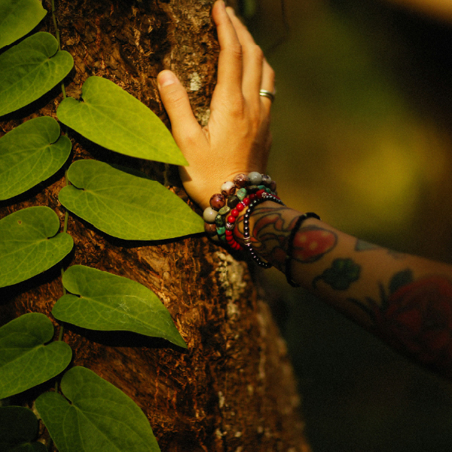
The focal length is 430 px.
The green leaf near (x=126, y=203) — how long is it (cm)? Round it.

11 cm

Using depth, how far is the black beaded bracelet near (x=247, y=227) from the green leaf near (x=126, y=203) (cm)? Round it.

10 cm

